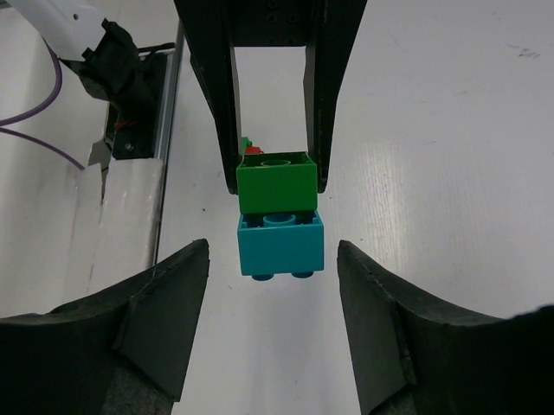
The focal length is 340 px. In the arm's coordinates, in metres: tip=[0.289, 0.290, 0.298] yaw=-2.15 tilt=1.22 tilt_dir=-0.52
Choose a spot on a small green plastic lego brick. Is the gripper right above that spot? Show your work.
Small green plastic lego brick: pixel (278, 181)
Going straight down, the gripper lands at: (271, 247)
Gap right in the picture: about 0.008 m
Gap up in the picture: about 0.021 m
Picture right, in the arm's axes = (cos(yaw), sin(yaw)) = (cos(-2.15), sin(-2.15)) = (-0.547, -0.837)
Picture up, in the arm's axes = (-sin(yaw), cos(yaw)) = (0.837, -0.547)
Move = gap right * picture right + gap up * picture up = 0.008 * (-0.547, -0.837) + 0.021 * (0.837, -0.547) = (0.013, -0.018) m
Goal = tip + move = (0.289, 0.290) + (0.013, -0.018) = (0.302, 0.272) m
Distance to move = sqrt(0.013^2 + (-0.018)^2) = 0.022 m
Lined up (within 0.02 m)? 0.022 >= 0.02, so no
